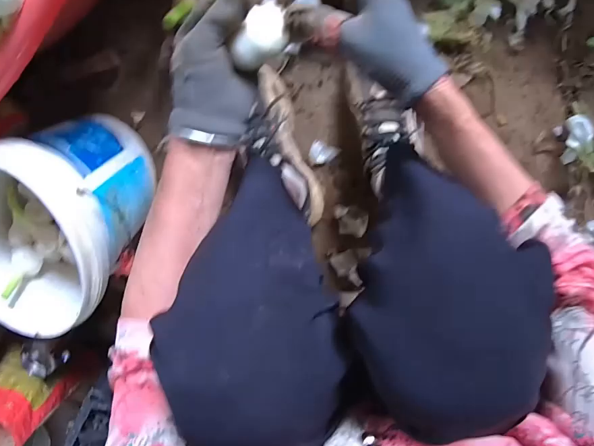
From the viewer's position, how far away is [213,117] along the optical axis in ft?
0.974

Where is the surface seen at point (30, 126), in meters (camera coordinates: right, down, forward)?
(-0.423, -0.164, 0.554)

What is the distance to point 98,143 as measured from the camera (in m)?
0.518

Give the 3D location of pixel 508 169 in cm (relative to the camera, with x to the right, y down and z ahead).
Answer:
(16.3, -4.3, 28.9)

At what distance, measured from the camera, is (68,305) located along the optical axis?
53.3cm

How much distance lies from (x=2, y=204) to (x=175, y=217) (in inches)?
15.71

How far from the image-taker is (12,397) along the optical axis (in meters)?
0.529

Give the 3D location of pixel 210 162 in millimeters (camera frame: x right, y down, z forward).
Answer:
(-68, -48, 322)

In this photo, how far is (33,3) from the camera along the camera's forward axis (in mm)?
282

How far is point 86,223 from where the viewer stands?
1.374 feet

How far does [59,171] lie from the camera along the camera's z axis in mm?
413

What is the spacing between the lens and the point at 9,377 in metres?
0.558

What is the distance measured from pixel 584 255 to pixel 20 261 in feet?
2.268

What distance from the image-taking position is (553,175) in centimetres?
56.1
